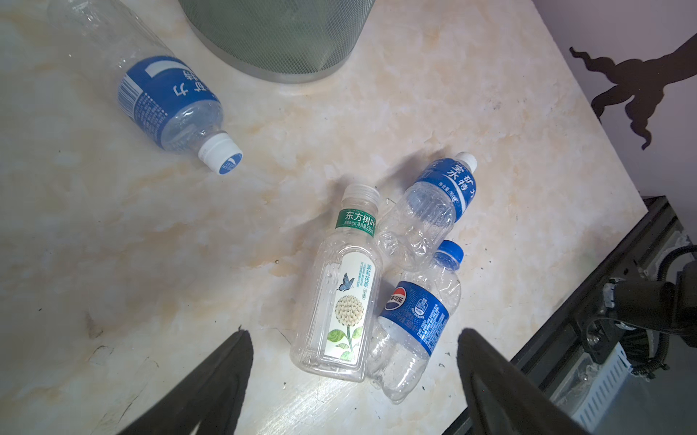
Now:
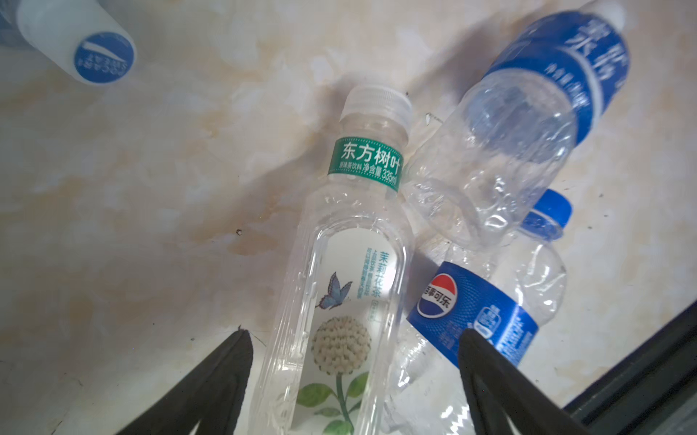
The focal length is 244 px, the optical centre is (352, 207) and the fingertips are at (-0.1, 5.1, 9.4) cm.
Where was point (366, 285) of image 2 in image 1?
[361, 280]
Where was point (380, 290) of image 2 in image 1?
[367, 283]
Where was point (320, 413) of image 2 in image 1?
[339, 346]
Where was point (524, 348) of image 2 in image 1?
[441, 323]
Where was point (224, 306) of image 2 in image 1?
[263, 311]
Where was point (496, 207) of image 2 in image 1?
[419, 243]
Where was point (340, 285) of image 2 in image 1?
[348, 279]
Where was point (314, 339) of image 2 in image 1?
[336, 306]
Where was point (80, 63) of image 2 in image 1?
[222, 166]
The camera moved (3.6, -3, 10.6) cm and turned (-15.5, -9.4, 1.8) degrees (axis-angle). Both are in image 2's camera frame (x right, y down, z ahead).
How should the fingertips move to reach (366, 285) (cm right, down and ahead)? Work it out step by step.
Same point in image 1: (361, 280)
Lens distortion: small
Corrected for the turn = (361, 280) rotated by (15.5, 9.4, -1.8) degrees = (402, 212)
Shift in y = 212 - 285 = -73 px
Pixels from centre = 212 - 207 = 5 px
Depth = (focal length * move down - pixels from centre * move ahead) / shift = (244 * (-3) - 5 * 10.6) / (-73) = (-732 - 53) / (-73) = -785 / (-73) = 10.8 cm
Right of the camera ≈ 0.6 cm
Down from the camera ≈ 3.2 cm
Offset = (right, down, depth) - fingertips = (0.6, 3.2, 10.8) - (-0.1, 5.1, 9.4) = (0.7, -1.9, 1.4) cm
Between the fingers? no
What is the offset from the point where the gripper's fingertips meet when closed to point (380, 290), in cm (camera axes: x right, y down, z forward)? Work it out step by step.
Same point in image 1: (367, 283)
Lens distortion: small
Corrected for the turn = (367, 283) rotated by (15.5, 9.4, -1.8) degrees = (408, 214)
Shift in y = 214 - 290 = -76 px
Pixels from centre = 214 - 207 = 7 px
Depth = (focal length * move down - pixels from centre * move ahead) / shift = (244 * (-3) - 7 * 10.6) / (-76) = (-732 - 74.2) / (-76) = -806.2 / (-76) = 10.6 cm
Right of the camera ≈ 1.2 cm
Down from the camera ≈ 3.4 cm
Offset = (right, down, depth) - fingertips = (1.2, 3.4, 10.6) - (-0.1, 5.1, 9.4) = (1.3, -1.7, 1.2) cm
Between the fingers? no
